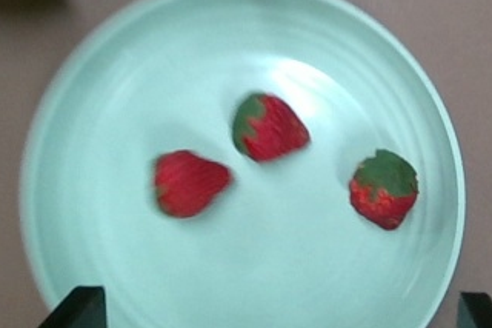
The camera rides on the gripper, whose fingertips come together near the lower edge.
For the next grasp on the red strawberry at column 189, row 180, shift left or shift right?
Left.
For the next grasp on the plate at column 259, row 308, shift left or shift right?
Left.
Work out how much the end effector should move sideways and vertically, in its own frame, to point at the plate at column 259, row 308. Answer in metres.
0.019 metres to the left; 0.048 metres down.
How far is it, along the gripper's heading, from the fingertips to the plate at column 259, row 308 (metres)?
0.115 metres.
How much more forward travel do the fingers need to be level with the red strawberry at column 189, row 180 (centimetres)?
10.4 centimetres.
